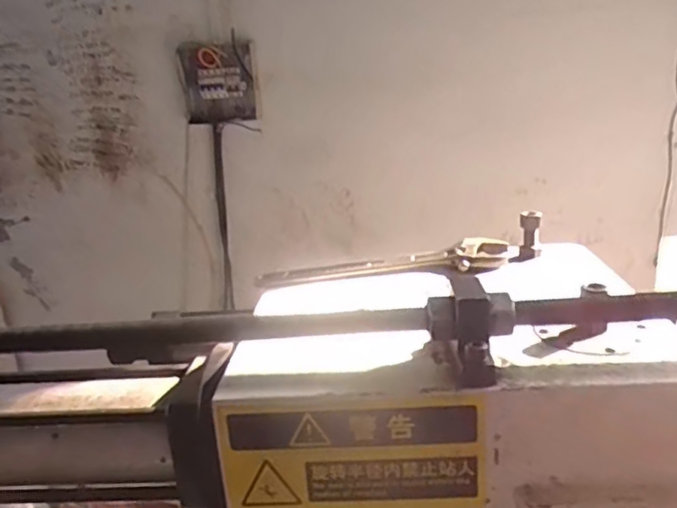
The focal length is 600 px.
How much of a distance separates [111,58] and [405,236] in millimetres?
1002

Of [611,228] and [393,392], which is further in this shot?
[611,228]

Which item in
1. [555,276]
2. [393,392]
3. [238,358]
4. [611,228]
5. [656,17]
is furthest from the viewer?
[611,228]

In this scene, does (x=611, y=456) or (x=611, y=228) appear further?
(x=611, y=228)

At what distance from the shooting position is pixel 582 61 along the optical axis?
171.4 cm

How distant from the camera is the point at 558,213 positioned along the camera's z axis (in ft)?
5.975

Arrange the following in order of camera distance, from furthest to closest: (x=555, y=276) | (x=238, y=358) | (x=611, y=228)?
(x=611, y=228)
(x=555, y=276)
(x=238, y=358)

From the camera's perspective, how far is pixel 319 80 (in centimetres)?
172.7

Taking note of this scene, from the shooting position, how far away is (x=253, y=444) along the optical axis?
1.512 ft

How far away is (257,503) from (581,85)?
1620mm

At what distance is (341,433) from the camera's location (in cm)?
45.5

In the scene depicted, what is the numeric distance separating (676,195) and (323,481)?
1622 millimetres

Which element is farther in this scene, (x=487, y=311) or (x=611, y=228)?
(x=611, y=228)

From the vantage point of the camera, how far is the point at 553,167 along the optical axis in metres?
1.782

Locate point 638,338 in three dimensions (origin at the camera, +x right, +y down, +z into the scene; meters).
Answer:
(0.242, 0.068, 0.487)

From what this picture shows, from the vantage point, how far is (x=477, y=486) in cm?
46.3

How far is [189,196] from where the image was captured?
5.780 feet

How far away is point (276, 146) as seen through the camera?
5.745ft

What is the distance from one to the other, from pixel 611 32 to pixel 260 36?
967mm

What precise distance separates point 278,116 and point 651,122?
1.051 meters

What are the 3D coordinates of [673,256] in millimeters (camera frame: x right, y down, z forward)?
(392, 3, 705)

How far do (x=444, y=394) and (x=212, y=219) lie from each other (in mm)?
1482

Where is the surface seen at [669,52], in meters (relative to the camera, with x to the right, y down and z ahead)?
(0.896, -0.546, 1.628)
